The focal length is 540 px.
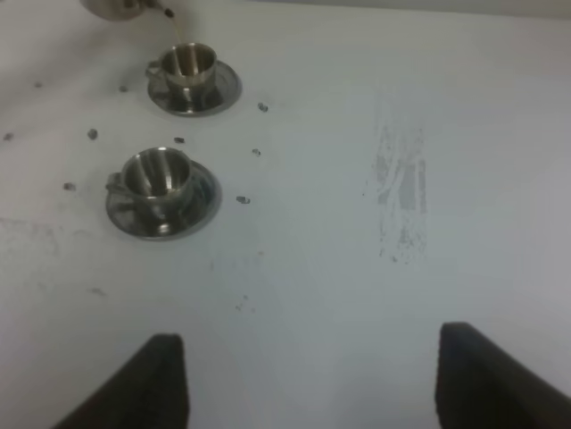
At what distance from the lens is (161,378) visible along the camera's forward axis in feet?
0.330

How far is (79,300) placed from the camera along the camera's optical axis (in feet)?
1.358

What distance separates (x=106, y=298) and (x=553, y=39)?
1.885 feet

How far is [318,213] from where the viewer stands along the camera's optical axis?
1.540 feet

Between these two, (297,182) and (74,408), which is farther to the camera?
(297,182)

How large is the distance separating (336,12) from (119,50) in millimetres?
272

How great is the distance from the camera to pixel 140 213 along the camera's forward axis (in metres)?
0.450

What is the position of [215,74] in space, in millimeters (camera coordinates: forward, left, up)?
(558, 71, 148)

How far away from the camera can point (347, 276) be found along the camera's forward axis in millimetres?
426

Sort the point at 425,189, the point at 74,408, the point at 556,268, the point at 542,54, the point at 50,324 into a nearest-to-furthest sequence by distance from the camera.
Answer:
the point at 74,408
the point at 50,324
the point at 556,268
the point at 425,189
the point at 542,54

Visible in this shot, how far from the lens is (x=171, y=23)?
671 millimetres

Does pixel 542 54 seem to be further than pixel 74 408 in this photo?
Yes

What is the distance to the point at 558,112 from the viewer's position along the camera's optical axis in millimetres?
553

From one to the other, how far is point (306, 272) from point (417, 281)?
0.288 ft

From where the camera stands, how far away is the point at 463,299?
1.352 feet

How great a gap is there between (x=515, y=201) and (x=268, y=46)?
1.094 ft

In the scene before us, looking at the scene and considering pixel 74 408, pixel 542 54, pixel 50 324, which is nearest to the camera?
pixel 74 408

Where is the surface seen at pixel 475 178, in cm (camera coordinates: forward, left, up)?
(49.5, -17.6, 3.6)

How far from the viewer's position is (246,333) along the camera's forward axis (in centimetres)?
39.5

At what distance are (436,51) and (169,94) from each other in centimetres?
30.9

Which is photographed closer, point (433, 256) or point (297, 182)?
point (433, 256)

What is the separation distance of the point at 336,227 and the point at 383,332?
0.335 feet

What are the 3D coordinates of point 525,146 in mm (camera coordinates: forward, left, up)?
(521, -232, 69)
